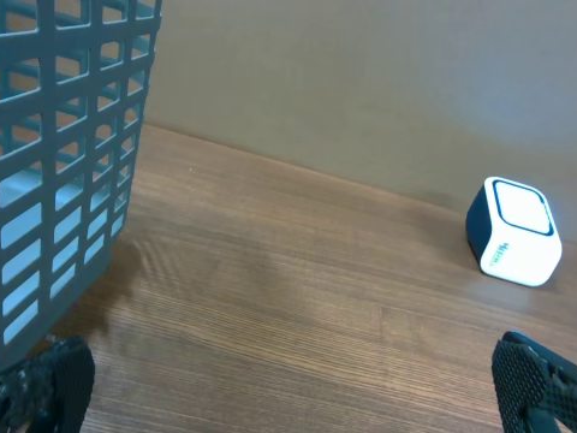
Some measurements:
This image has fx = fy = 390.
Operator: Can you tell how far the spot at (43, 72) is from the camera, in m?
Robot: 0.165 metres.
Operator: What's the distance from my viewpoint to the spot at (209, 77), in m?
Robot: 0.590 metres.
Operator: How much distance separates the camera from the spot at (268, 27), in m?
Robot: 0.541 metres.
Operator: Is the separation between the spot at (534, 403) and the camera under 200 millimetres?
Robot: Yes.
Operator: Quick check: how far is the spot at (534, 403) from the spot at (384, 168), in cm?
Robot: 56.0 centimetres.
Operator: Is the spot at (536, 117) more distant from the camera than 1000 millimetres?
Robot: No.
